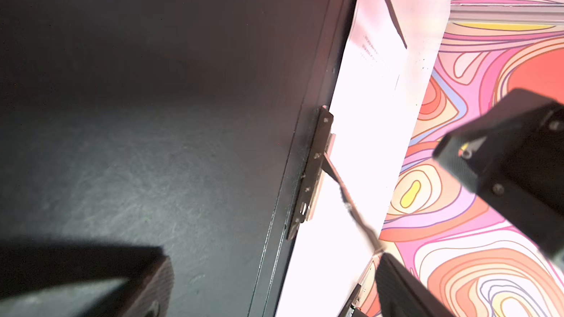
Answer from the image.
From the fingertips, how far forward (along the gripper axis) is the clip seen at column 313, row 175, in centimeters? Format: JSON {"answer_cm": 9.2}
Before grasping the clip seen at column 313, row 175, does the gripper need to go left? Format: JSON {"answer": false}
